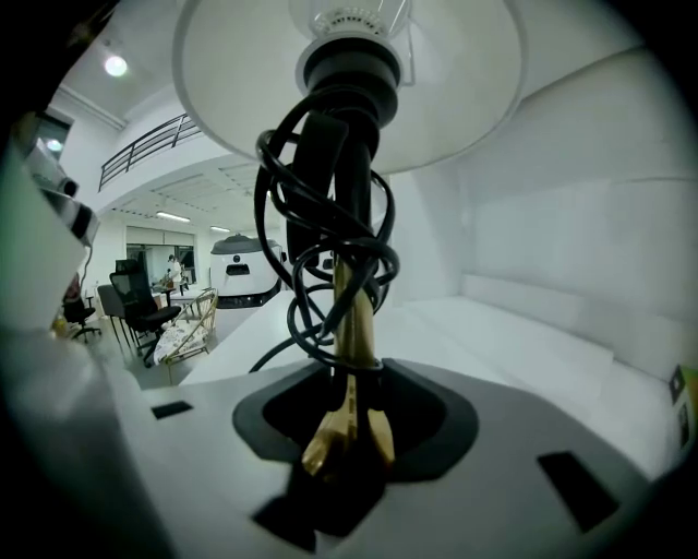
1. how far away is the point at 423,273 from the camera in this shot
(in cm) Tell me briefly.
I'd estimate 40.5 centimetres.
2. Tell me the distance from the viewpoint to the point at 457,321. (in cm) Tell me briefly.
Looks like 28.4 centimetres.
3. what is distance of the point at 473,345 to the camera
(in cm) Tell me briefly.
Maybe 20.2 centimetres.
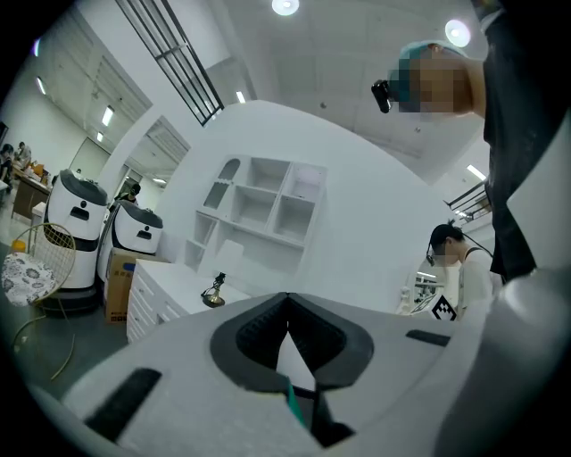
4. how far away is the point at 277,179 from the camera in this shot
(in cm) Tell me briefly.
I'd estimate 130.5 centimetres.
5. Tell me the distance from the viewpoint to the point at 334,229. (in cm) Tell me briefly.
Looks like 108.5 centimetres.
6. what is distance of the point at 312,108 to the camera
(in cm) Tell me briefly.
Maybe 366.3 centimetres.
